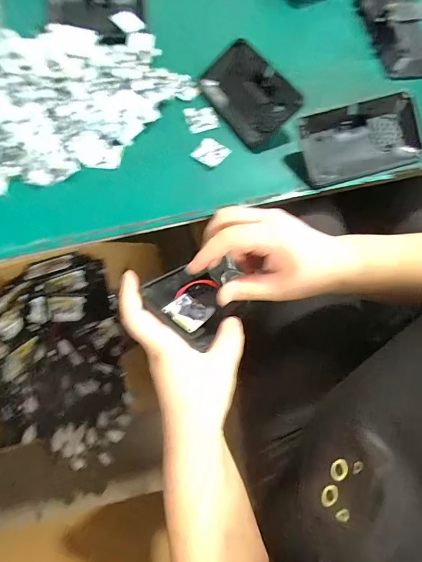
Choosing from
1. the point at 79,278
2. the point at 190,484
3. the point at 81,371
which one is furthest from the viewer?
the point at 79,278

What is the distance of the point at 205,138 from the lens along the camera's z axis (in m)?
0.429

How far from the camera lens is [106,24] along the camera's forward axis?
20.09 inches

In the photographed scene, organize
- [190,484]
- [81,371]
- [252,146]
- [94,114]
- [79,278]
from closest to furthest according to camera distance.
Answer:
[190,484], [94,114], [252,146], [81,371], [79,278]

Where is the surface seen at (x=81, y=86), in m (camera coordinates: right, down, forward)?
(-0.158, -0.238, 0.393)

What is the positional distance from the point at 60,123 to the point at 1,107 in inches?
2.67

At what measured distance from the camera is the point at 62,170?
0.403 m

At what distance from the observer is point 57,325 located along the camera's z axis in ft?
2.633

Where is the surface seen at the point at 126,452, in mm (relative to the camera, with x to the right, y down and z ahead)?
(-195, 396, 744)

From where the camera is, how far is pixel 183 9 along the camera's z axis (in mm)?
793

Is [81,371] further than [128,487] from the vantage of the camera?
No

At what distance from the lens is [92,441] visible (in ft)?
2.411

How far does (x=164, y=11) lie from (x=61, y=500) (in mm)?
1366

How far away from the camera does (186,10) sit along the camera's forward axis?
2.596 feet

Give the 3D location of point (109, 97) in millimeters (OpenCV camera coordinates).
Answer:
(-128, -231, 407)

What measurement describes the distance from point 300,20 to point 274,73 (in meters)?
0.220

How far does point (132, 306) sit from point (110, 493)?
89.8 cm

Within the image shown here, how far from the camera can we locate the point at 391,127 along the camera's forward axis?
0.411m

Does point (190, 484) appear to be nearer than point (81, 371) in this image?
Yes

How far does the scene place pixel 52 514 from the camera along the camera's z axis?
0.894 metres

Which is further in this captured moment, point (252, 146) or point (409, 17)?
point (409, 17)

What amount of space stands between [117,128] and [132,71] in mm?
91

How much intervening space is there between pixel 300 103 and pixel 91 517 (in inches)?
30.59
